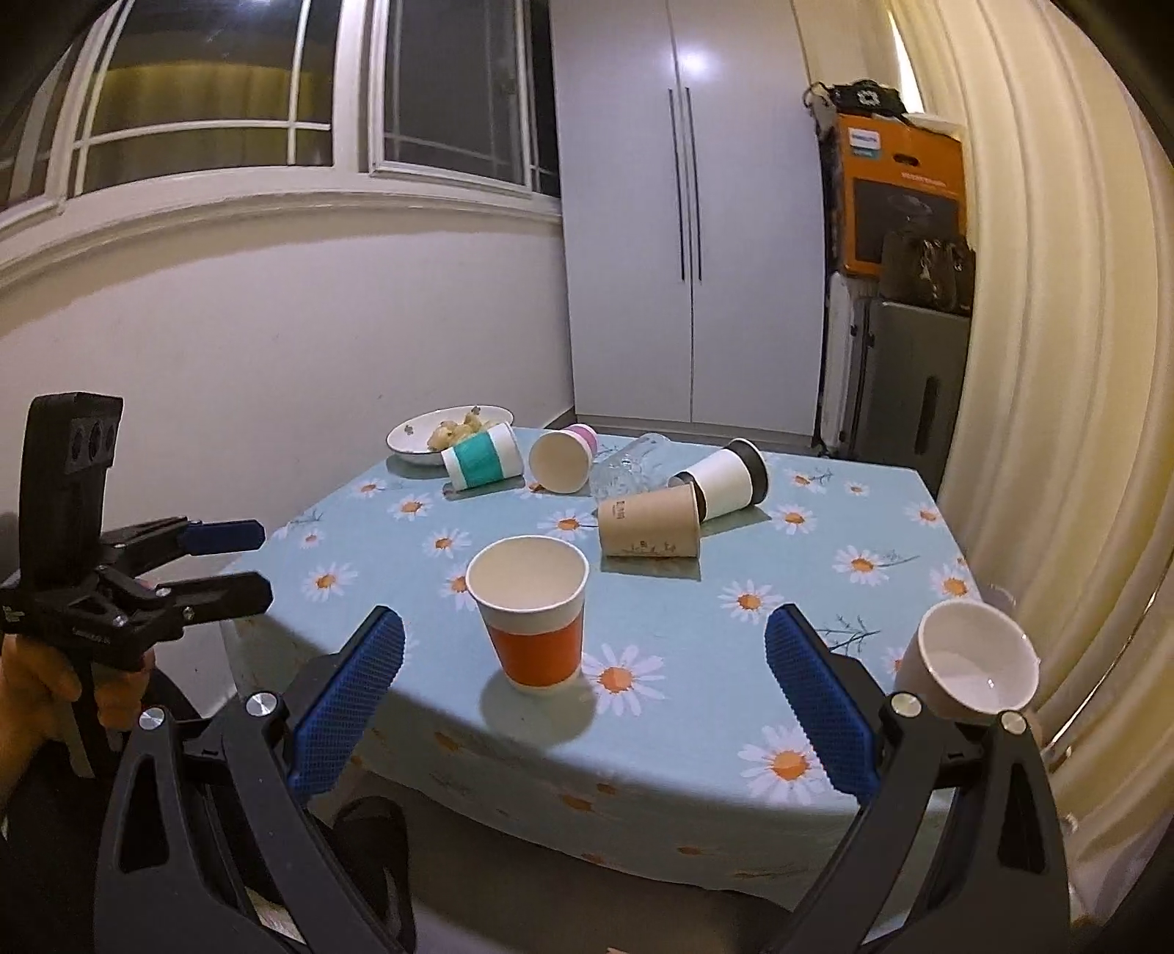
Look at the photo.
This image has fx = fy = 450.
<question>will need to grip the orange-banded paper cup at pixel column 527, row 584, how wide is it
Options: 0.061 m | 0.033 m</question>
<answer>0.061 m</answer>
